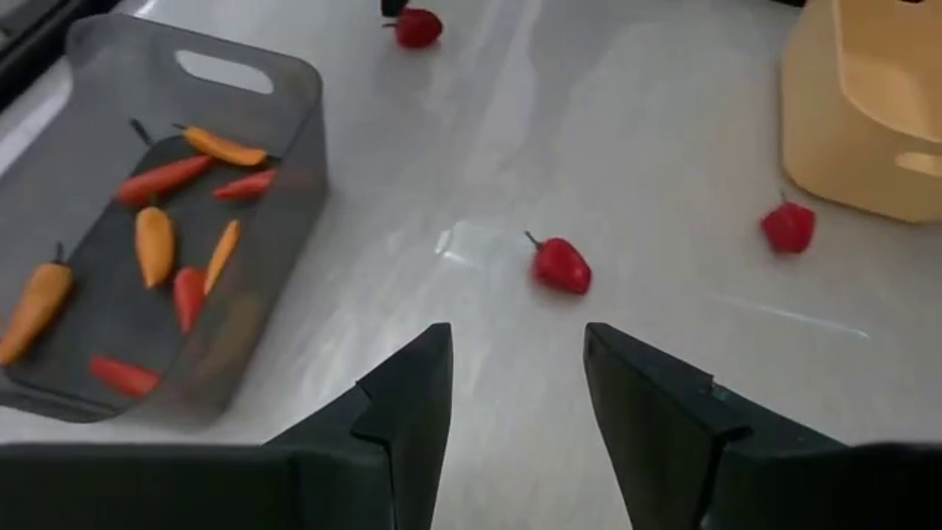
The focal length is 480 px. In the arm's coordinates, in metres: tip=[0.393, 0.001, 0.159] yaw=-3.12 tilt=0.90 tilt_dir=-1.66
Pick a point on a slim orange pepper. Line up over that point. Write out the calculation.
Slim orange pepper: pixel (47, 289)
Going straight down, the gripper lands at: (454, 463)
Gap right in the image ≈ -0.216 m
Gap up in the image ≈ 0.078 m
Image right, in the arm's axes = (cos(yaw), sin(yaw)) = (cos(-3.12), sin(-3.12)) = (-1.000, -0.022)
Image up, in the arm's axes = (-sin(yaw), cos(yaw)) = (0.022, -1.000)
Move = gap right × image right + gap up × image up = -0.216 × (-1.000, -0.022) + 0.078 × (0.022, -1.000) = (0.218, -0.073) m
Target = tip + move = (0.393, 0.001) + (0.218, -0.073) = (0.611, -0.072) m
Distance to move = √(0.218² + (-0.073)²) = 0.230 m
Lined up before moving (within 0.02 m)? 0.230 ≥ 0.02, so no
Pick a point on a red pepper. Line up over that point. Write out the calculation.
Red pepper: pixel (561, 267)
Going straight down, the gripper lands at: (454, 463)
Gap right in the image ≈ 0.057 m
Gap up in the image ≈ 0.106 m
Image right, in the arm's axes = (cos(yaw), sin(yaw)) = (cos(-3.12), sin(-3.12)) = (-1.000, -0.022)
Image up, in the arm's axes = (-sin(yaw), cos(yaw)) = (0.022, -1.000)
Move = gap right × image right + gap up × image up = 0.057 × (-1.000, -0.022) + 0.106 × (0.022, -1.000) = (-0.055, -0.107) m
Target = tip + move = (0.393, 0.001) + (-0.055, -0.107) = (0.338, -0.106) m
Distance to move = √((-0.055)² + (-0.107)²) = 0.120 m
Lined up before moving (within 0.02 m)? 0.120 ≥ 0.02, so no
